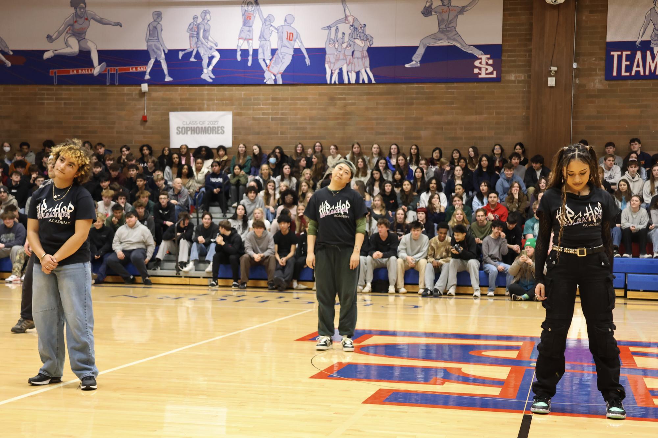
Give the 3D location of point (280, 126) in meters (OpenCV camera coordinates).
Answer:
(-1.24, -2.34, 17.16)

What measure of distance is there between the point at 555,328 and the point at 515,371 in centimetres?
138

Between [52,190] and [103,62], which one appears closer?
[52,190]

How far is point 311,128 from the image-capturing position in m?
17.0

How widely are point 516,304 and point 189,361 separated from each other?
6.26m

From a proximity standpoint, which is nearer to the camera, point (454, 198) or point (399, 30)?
point (454, 198)

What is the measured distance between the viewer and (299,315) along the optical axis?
8.75 metres

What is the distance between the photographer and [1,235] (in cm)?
1301

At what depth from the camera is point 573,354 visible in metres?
6.27

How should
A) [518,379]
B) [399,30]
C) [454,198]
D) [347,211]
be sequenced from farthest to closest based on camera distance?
[399,30] → [454,198] → [347,211] → [518,379]

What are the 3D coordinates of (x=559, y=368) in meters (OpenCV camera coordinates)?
(1.46, 0.95, 4.29)

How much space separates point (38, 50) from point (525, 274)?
1398 cm

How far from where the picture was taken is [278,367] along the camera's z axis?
555cm

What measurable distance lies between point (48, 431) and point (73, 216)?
1.55m

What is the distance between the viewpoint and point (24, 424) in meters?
3.82

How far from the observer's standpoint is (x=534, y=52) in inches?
610

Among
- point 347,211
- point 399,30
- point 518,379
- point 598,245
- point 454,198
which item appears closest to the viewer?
point 598,245

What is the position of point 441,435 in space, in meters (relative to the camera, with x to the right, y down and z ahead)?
(0.62, 1.20, 3.74)

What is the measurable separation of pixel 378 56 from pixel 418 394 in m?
12.9

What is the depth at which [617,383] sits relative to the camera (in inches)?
165

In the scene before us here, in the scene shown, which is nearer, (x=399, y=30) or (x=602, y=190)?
(x=602, y=190)

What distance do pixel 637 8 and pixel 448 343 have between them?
11703mm

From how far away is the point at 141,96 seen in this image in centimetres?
1775
